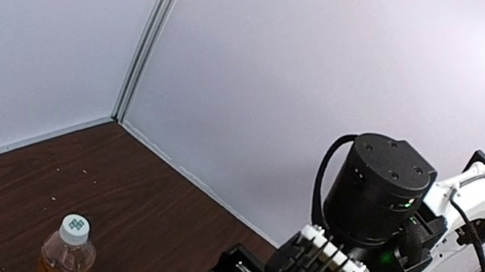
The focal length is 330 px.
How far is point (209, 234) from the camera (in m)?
0.69
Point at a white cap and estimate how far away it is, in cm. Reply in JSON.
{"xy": [75, 225], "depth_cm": 31.9}
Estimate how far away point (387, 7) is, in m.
0.54
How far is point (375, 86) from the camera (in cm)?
59.9
